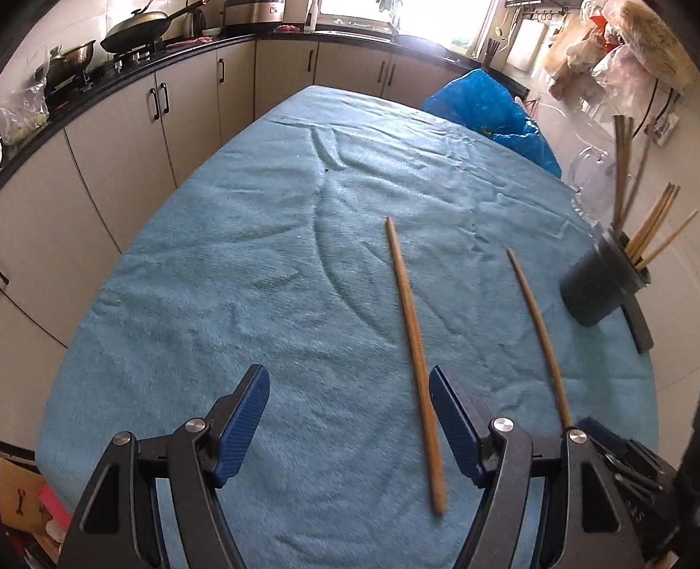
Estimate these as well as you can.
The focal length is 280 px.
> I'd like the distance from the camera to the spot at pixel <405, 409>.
15.8 centimetres.
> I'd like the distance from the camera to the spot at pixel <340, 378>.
16.2 centimetres.
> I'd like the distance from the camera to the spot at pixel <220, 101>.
101.6 centimetres.
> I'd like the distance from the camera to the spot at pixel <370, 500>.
12.1 centimetres.
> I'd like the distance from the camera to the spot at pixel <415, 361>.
17.6 centimetres.
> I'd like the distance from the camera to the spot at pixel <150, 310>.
15.8 centimetres.
